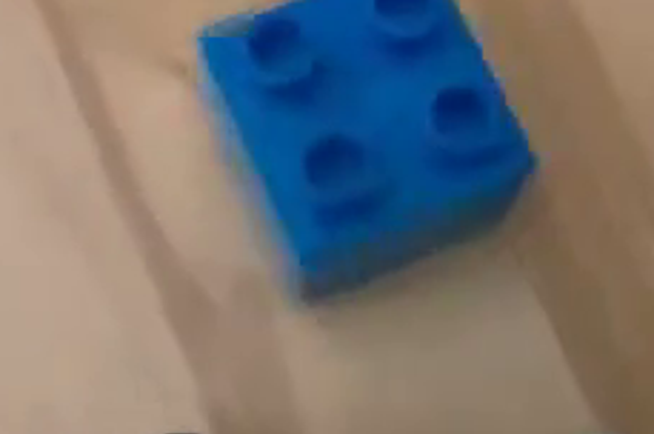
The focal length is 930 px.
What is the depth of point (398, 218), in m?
0.11
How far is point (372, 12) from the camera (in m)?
0.12
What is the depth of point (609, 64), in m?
0.14
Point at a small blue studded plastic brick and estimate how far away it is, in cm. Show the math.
Pixel: (366, 121)
Edges: (246, 172), (485, 64)
Span in the image = √((485 - 246)² + (172 - 64)²) = 262 px
Real span ≈ 3.3 cm
Distance = focal length × real span / span in the image = 930 × 3.3 / 262 = 11.7 cm
